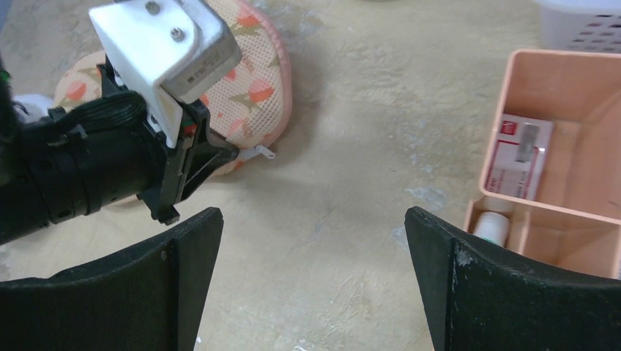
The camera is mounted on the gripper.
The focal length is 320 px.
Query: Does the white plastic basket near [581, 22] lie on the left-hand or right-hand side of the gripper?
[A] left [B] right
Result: B
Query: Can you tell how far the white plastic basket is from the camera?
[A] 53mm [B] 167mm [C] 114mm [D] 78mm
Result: B
